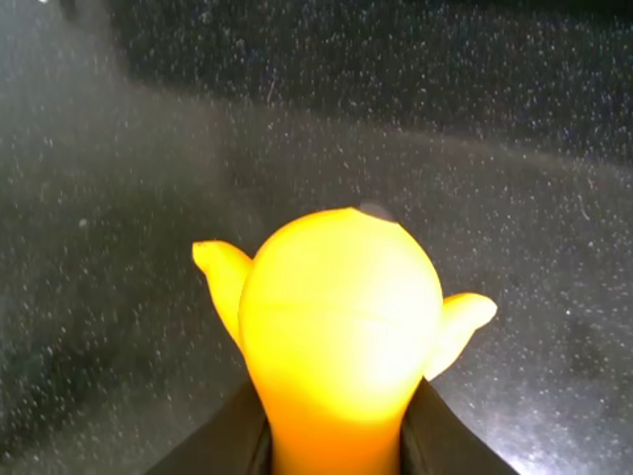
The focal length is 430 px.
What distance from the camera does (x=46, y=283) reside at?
0.702 ft

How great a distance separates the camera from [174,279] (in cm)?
21.0

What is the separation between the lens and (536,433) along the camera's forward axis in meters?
0.18

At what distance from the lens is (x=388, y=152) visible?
0.733ft

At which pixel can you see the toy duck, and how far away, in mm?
(338, 317), 66 mm

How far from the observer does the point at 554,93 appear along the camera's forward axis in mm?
226

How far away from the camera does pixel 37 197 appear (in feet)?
0.75

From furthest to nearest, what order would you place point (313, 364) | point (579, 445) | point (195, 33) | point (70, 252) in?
point (195, 33) > point (70, 252) > point (579, 445) > point (313, 364)

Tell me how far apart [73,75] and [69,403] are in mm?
185

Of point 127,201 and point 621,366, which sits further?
point 127,201

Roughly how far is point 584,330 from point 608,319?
12mm

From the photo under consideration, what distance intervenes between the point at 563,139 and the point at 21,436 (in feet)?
0.98

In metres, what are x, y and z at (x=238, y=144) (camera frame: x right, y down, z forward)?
(-0.042, -0.050, 0.231)

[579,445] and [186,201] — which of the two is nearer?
[579,445]

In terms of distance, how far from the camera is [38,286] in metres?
0.21

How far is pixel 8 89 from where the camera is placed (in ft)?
0.83

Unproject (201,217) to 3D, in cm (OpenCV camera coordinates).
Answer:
(-6.0, -1.1, 22.0)

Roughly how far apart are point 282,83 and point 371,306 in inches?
7.89
